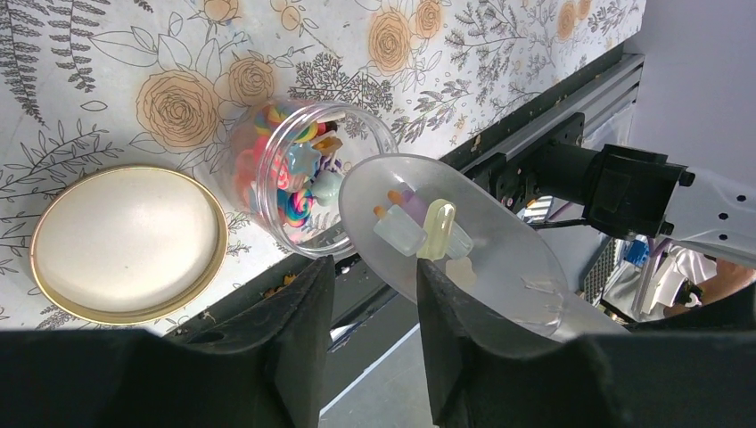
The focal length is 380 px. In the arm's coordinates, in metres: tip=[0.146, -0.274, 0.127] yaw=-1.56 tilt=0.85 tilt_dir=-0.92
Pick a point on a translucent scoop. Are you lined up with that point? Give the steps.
Translucent scoop: at (518, 287)
Where the gripper would land if lowered vertically: (244, 191)
Error right in the picture ≈ 0.049 m
Error up in the picture ≈ -0.014 m
Picture right, in the arm's axes = (cos(yaw), sin(yaw)) = (cos(-1.56), sin(-1.56)) = (0.011, -1.000)
Picture up, in the arm's axes = (-sin(yaw), cos(yaw)) = (1.000, 0.011)
Move = error right · picture right + error up · picture up = 0.049 · (0.011, -1.000) + (-0.014) · (1.000, 0.011) = (-0.013, -0.049) m
Goal = tip + move = (0.146, -0.274) + (-0.013, -0.049) = (0.133, -0.323) m
Length of the move = √((-0.013)² + (-0.049)²) = 0.051 m
Lined up (within 0.02 m)? 0.051 ≥ 0.02, so no
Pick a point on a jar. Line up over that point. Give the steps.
Jar: at (284, 160)
Where the gripper would land if lowered vertically: (244, 191)
Error right in the picture ≈ 0.005 m
Error up in the picture ≈ 0.027 m
Picture right, in the arm's axes = (cos(yaw), sin(yaw)) = (cos(-1.56), sin(-1.56)) = (0.011, -1.000)
Picture up, in the arm's axes = (-sin(yaw), cos(yaw)) = (1.000, 0.011)
Move = error right · picture right + error up · picture up = 0.005 · (0.011, -1.000) + 0.027 · (1.000, 0.011) = (0.027, -0.005) m
Goal = tip + move = (0.146, -0.274) + (0.027, -0.005) = (0.173, -0.279) m
Length of the move = √(0.027² + (-0.005)²) = 0.027 m
Lined up before the move (within 0.02 m)? 0.027 ≥ 0.02, so no
